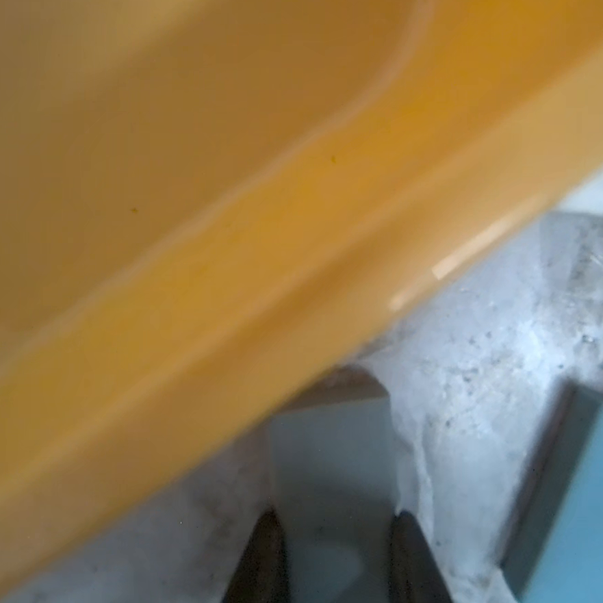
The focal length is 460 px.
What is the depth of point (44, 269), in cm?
8.6
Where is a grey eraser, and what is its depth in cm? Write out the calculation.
Position in the image: (326, 445)
Edge pixels: (275, 510), (395, 497)
Span in pixels = √((395 - 275)² + (510 - 497)²) = 121 px
Real span ≈ 2.2 cm
Distance from the camera = focal length · real span / span in pixels = 460 · 2.2 / 121 = 8.4 cm
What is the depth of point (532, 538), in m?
0.099
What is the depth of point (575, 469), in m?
0.094
